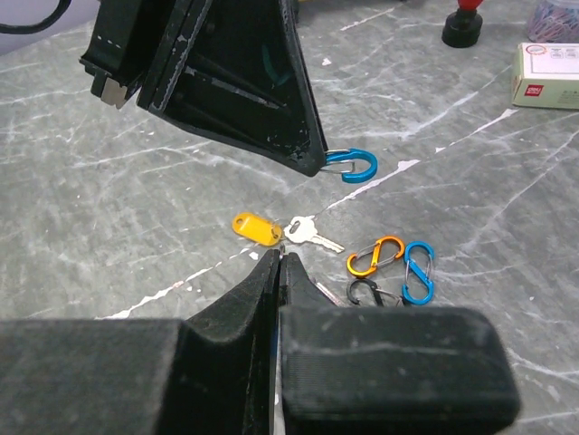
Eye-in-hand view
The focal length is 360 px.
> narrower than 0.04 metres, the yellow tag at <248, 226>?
Yep.
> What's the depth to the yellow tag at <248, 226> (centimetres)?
About 31.9 centimetres.
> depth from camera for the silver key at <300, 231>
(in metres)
About 0.312 metres.
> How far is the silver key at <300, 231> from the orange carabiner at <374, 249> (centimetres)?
About 6.6 centimetres.
